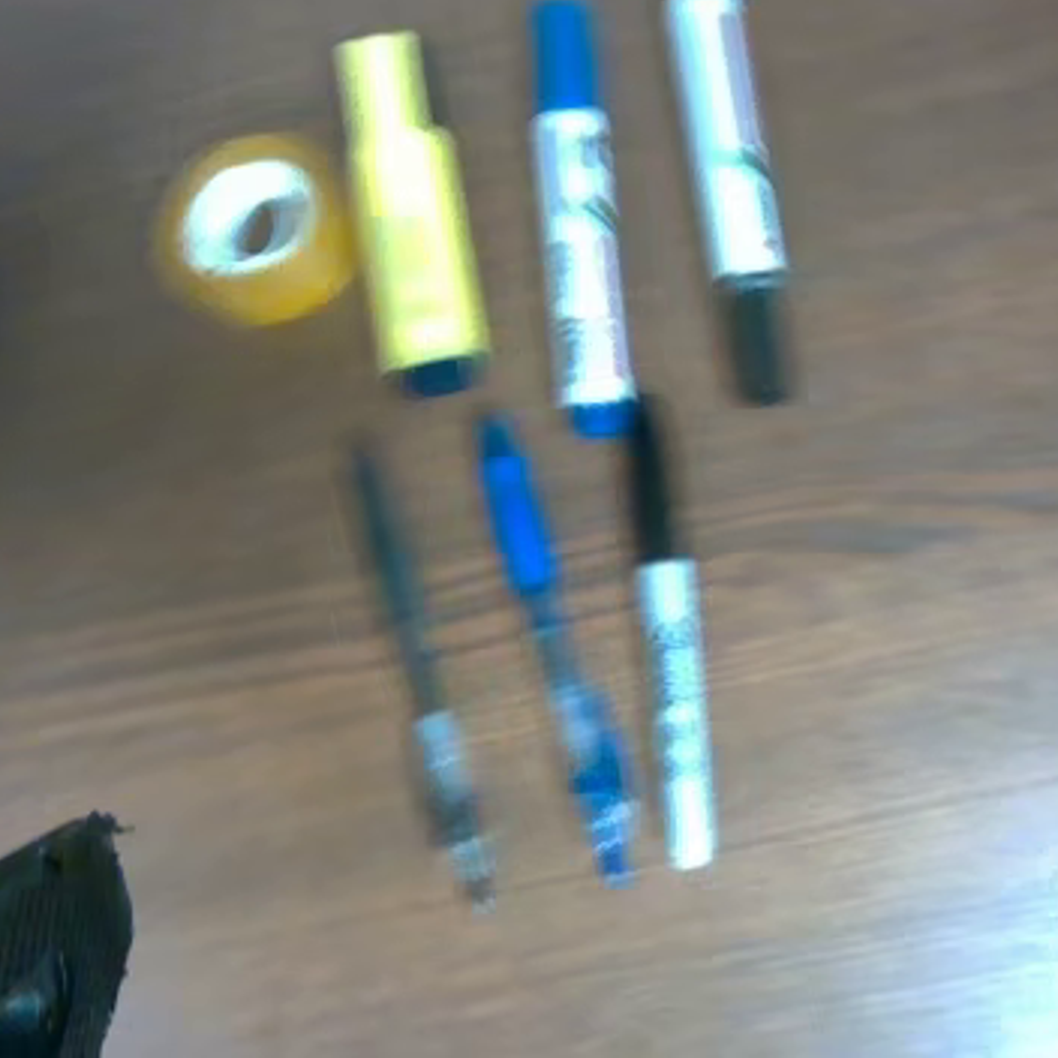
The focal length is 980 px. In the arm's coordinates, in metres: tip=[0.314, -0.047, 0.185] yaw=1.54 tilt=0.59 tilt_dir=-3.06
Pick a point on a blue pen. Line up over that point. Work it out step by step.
Blue pen: pixel (593, 743)
Where the gripper would land: (661, 739)
Offset right in the image ≈ -0.020 m
Offset up in the image ≈ -0.002 m
Image right, in the arm's axes = (cos(yaw), sin(yaw)) = (cos(1.54), sin(1.54)) = (0.031, 1.000)
Image up, in the arm's axes = (-sin(yaw), cos(yaw)) = (-1.000, 0.031)
Move = offset right × image right + offset up × image up = -0.020 × (0.031, 1.000) + (-0.002) × (-1.000, 0.031) = (0.001, -0.020) m
New position = tip + move = (0.314, -0.047) + (0.001, -0.020) = (0.315, -0.067) m
Length of the move = √(0.001² + (-0.020)²) = 0.02002 m
Lined up before moving (within 0.02 m)? 0.02002 ≥ 0.02, so no
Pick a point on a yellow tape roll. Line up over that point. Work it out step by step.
Yellow tape roll: pixel (250, 229)
Where the gripper would land: (661, 739)
Offset right in the image ≈ -0.134 m
Offset up in the image ≈ 0.161 m
Image right, in the arm's axes = (cos(yaw), sin(yaw)) = (cos(1.54), sin(1.54)) = (0.031, 1.000)
Image up, in the arm's axes = (-sin(yaw), cos(yaw)) = (-1.000, 0.031)
Move = offset right × image right + offset up × image up = -0.134 × (0.031, 1.000) + 0.161 × (-1.000, 0.031) = (-0.165, -0.129) m
New position = tip + move = (0.314, -0.047) + (-0.165, -0.129) = (0.149, -0.176) m
Length of the move = √((-0.165)² + (-0.129)²) = 0.209 m
Lined up before moving (within 0.02 m)? 0.209 ≥ 0.02, so no
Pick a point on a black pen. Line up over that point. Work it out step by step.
Black pen: pixel (665, 566)
Where the gripper would land: (661, 739)
Offset right in the image ≈ 0.001 m
Offset up in the image ≈ 0.049 m
Image right, in the arm's axes = (cos(yaw), sin(yaw)) = (cos(1.54), sin(1.54)) = (0.031, 1.000)
Image up, in the arm's axes = (-sin(yaw), cos(yaw)) = (-1.000, 0.031)
Move = offset right × image right + offset up × image up = 0.001 × (0.031, 1.000) + 0.049 × (-1.000, 0.031) = (-0.049, 0.003) m
New position = tip + move = (0.314, -0.047) + (-0.049, 0.003) = (0.265, -0.044) m
Length of the move = √((-0.049)² + 0.003²) = 0.049 m
Lined up before moving (within 0.02 m)? 0.049 ≥ 0.02, so no
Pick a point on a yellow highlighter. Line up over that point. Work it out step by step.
Yellow highlighter: pixel (413, 220)
Where the gripper would land: (661, 739)
Offset right in the image ≈ -0.076 m
Offset up in the image ≈ 0.157 m
Image right, in the arm's axes = (cos(yaw), sin(yaw)) = (cos(1.54), sin(1.54)) = (0.031, 1.000)
Image up, in the arm's axes = (-sin(yaw), cos(yaw)) = (-1.000, 0.031)
Move = offset right × image right + offset up × image up = -0.076 × (0.031, 1.000) + 0.157 × (-1.000, 0.031) = (-0.159, -0.071) m
New position = tip + move = (0.314, -0.047) + (-0.159, -0.071) = (0.155, -0.118) m
Length of the move = √((-0.159)² + (-0.071)²) = 0.174 m
Lined up before moving (within 0.02 m)? 0.174 ≥ 0.02, so no
